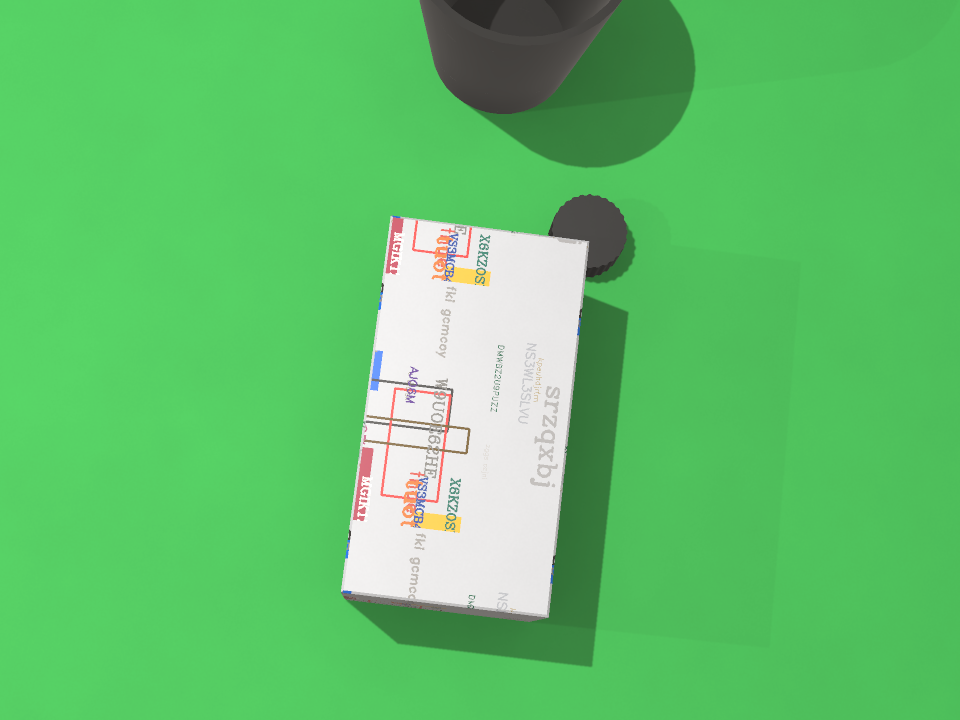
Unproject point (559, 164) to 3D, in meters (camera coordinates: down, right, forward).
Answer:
(-0.075, 0.030, 0.612)

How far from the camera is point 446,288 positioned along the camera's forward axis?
52.9cm

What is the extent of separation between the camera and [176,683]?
0.568m

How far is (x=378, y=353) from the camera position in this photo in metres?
0.524

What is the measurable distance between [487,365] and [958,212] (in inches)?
8.36

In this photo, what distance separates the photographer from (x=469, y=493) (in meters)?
0.517

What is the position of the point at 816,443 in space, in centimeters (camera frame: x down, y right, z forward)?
(3.1, 12.5, 59.8)

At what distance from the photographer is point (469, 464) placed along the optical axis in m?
0.519

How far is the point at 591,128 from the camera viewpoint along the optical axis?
2.018 feet

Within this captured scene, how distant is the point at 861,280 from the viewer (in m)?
0.611

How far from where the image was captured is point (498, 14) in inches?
24.28

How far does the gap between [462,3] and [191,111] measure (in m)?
0.111

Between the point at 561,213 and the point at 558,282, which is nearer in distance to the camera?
the point at 558,282

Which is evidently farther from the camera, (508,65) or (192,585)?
(192,585)

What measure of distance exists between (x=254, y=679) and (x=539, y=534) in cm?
12.7

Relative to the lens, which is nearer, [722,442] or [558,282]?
[558,282]

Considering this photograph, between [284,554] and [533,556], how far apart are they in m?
0.109

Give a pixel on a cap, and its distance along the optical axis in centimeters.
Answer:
(592, 227), 59.1 centimeters
